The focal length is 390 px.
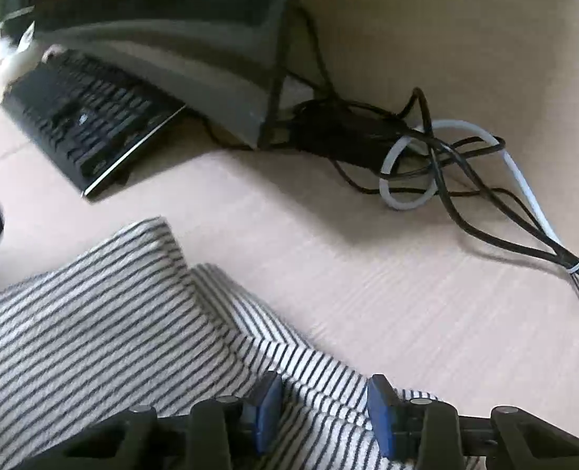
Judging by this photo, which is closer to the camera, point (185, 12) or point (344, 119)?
point (185, 12)

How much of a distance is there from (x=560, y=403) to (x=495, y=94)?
0.831 feet

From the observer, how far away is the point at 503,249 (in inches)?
11.93

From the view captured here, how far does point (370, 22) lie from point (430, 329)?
0.31 meters

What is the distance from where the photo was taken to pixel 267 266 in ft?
0.90

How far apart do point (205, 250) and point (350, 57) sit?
267 mm

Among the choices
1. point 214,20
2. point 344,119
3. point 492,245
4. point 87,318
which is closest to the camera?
point 87,318

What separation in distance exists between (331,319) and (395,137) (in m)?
0.19

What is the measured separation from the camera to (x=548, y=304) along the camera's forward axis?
259mm

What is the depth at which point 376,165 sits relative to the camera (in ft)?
1.18

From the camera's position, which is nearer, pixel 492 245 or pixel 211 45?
pixel 211 45

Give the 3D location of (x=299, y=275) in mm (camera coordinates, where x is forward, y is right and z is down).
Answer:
(269, 7, 27)

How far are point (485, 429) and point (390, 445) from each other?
3.1 centimetres

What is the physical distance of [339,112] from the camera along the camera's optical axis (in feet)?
1.28

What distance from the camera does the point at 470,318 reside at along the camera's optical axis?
247 millimetres

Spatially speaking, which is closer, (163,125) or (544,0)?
(544,0)

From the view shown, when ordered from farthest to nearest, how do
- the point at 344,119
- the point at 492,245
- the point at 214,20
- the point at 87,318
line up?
the point at 344,119 > the point at 492,245 > the point at 214,20 > the point at 87,318

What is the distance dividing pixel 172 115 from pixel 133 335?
0.27m

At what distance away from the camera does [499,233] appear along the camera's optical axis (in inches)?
12.18

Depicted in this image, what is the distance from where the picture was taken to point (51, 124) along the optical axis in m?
0.38

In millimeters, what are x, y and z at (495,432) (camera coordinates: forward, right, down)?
(77, 48, 46)

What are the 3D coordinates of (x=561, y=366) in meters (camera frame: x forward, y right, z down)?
(0.217, 0.186, 0.086)

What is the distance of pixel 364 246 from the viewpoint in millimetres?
295
